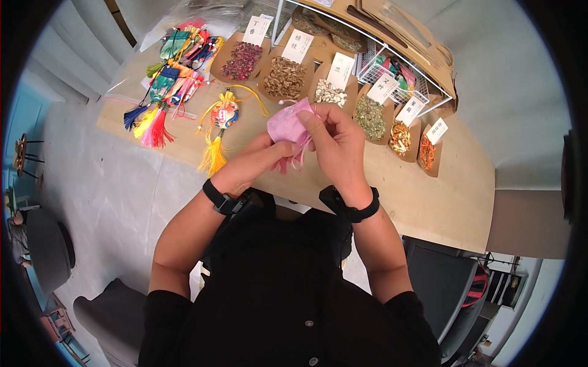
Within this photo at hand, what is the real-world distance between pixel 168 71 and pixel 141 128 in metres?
0.153

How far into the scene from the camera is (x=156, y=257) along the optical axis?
0.262 metres

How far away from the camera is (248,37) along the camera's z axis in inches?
15.46

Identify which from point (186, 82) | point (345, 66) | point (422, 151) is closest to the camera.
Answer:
point (186, 82)

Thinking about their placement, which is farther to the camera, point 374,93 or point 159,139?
point 374,93

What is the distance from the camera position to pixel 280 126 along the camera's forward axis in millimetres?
277

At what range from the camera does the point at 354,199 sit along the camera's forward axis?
0.269m

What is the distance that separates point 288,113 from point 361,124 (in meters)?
0.254

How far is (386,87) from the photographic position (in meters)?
0.424

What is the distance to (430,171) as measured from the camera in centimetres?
48.8

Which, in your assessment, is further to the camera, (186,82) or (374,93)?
(374,93)

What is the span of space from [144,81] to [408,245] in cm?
165.5

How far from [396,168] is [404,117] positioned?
6.38 inches

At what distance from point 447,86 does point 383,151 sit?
0.906 ft

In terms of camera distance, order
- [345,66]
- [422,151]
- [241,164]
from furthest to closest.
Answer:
[422,151]
[345,66]
[241,164]

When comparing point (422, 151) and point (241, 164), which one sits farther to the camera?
point (422, 151)

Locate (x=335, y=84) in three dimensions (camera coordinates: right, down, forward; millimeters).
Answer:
(122, -247, 448)

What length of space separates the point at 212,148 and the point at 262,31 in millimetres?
337

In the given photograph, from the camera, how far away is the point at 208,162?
1.231 feet

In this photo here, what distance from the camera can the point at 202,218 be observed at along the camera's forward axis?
0.919 ft

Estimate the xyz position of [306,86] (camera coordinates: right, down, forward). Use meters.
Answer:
(0.039, -0.219, 0.417)

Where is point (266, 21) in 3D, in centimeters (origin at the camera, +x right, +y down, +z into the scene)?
(-6.2, -40.9, 36.7)

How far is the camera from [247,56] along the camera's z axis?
40.3cm
